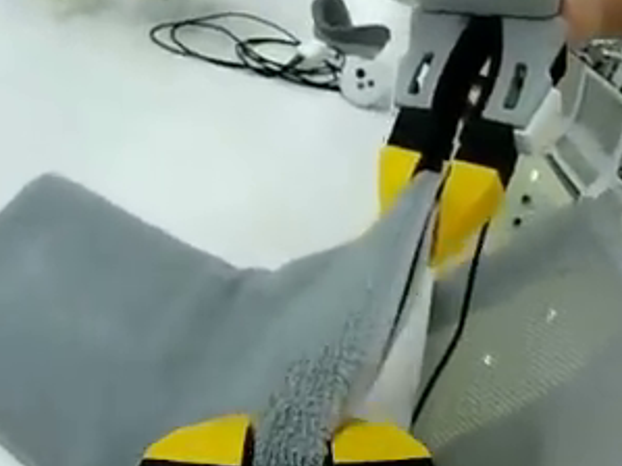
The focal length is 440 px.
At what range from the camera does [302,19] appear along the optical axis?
0.892 metres

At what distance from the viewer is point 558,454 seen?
225mm

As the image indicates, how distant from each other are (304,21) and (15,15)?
0.589 metres

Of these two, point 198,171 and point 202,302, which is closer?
point 202,302

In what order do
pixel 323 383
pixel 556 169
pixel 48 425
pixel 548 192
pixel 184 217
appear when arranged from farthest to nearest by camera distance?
pixel 548 192 > pixel 556 169 > pixel 184 217 > pixel 48 425 > pixel 323 383

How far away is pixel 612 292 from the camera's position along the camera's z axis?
0.842 ft

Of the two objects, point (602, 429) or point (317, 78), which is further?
point (317, 78)

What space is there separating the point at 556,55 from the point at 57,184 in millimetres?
362

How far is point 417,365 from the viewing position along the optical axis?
0.326 m

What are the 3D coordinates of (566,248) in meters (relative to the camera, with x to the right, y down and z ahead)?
(0.202, 0.014, 0.308)

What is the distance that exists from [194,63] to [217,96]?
95 millimetres

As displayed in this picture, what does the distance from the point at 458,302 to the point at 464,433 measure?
0.418 feet

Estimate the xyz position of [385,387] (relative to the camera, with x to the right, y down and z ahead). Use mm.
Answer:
(54, 111, 301)

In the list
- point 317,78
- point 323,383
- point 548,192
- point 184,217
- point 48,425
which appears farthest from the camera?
point 548,192

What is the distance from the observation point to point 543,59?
0.569ft

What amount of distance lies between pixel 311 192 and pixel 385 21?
3.161ft

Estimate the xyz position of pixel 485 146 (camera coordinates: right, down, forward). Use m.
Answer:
(0.075, -0.036, 0.176)

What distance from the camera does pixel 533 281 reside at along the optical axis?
32.0 cm

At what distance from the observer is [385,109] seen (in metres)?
0.660

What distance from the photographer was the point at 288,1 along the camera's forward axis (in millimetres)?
980

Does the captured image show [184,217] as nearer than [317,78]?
Yes

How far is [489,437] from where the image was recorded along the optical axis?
26.3cm

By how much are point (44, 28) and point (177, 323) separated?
52.4 centimetres
